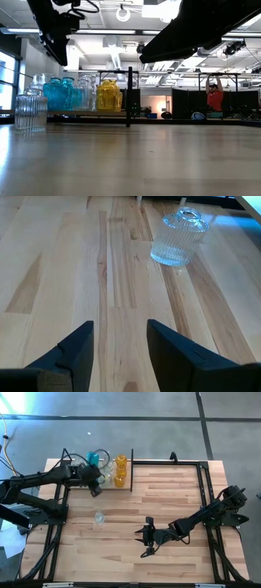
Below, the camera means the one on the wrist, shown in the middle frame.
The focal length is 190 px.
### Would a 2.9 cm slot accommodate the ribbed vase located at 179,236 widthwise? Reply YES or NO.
NO

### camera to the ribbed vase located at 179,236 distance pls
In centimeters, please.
28.1 cm

